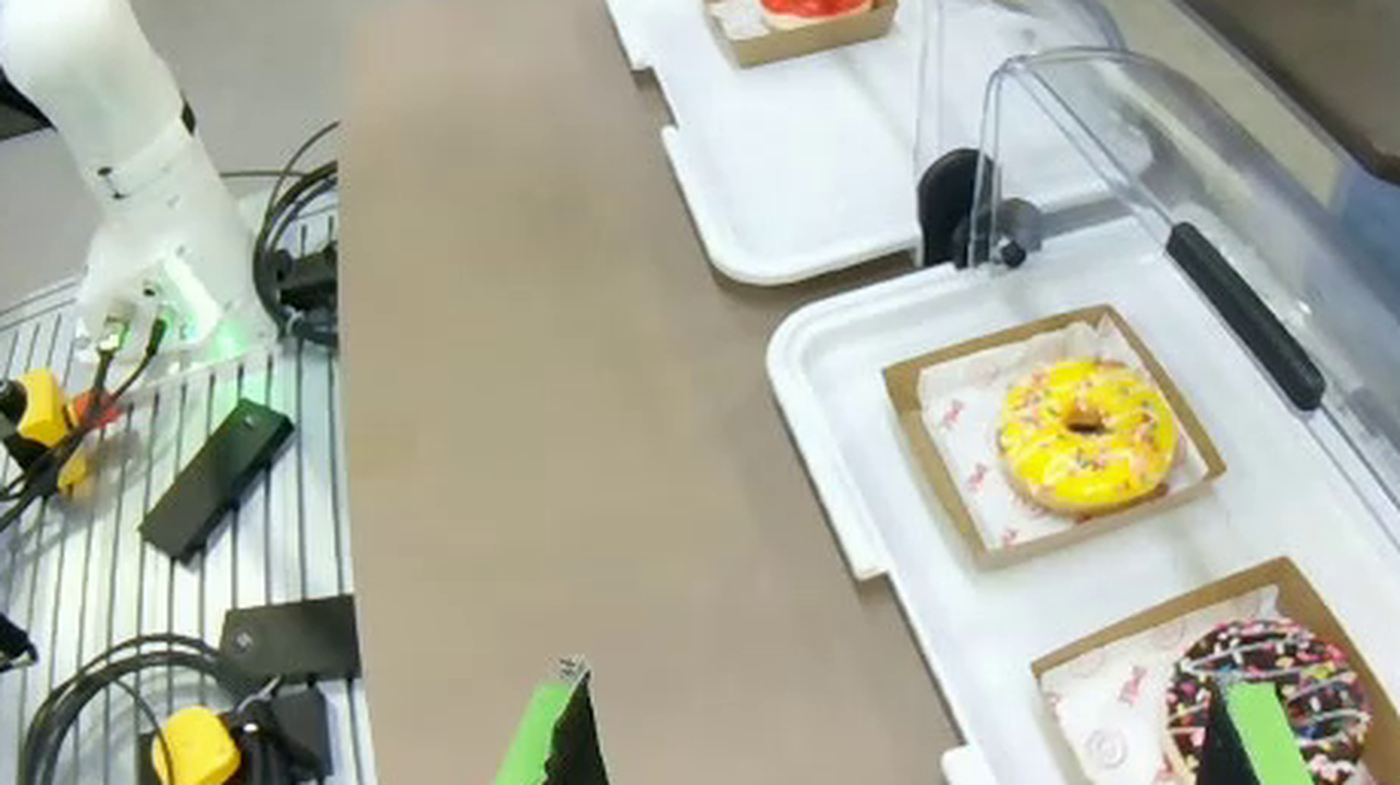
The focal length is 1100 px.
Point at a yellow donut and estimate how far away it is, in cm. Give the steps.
Location: (1085, 430)
Endpoints: (999, 436), (1173, 436)
Apparent size = 1173 - 999 = 174 px
True size ~ 9.0 cm
Distance = focal length * true size / apparent size = 1100 * 9.0 / 174 = 56.9 cm
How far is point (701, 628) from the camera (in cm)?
53.2
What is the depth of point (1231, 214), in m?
0.421
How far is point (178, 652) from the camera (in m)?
0.650
